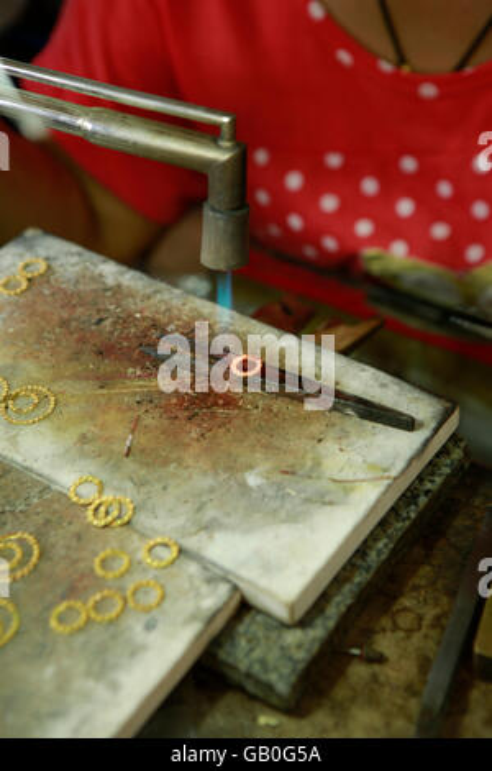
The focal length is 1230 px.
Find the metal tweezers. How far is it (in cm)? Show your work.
Location: (340, 396)
Opposite edges: (140, 346), (415, 422)
Size in pixels = sqrt((415 - 140)^2 + (422 - 346)^2) = 285 px
Actual size: about 14.0 cm
Depth = focal length * actual size / size in pixels = 1230 * 14.0 / 285 = 60.4 cm
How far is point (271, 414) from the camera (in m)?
0.61
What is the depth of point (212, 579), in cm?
54.0
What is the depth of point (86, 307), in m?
0.68
